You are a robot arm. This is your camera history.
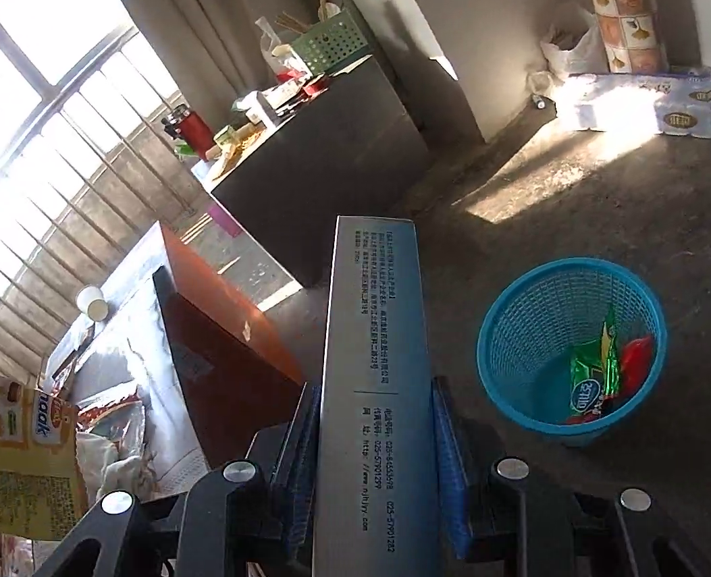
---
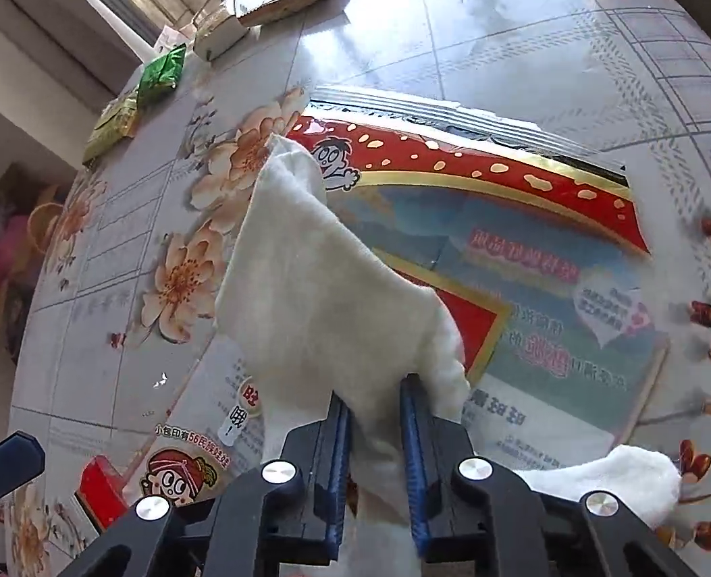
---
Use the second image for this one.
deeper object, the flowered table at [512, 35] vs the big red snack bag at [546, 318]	flowered table
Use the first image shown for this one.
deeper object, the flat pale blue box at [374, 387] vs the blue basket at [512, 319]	blue basket
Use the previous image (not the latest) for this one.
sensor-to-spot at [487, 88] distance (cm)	107.8
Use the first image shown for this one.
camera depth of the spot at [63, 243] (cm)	189.0
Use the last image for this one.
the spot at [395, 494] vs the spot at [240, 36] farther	spot at [240, 36]
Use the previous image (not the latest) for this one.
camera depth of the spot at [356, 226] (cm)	14.8
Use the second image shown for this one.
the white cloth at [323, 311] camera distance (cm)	11.7
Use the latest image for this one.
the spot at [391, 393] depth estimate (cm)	11.2
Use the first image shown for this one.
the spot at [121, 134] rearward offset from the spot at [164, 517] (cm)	176.2
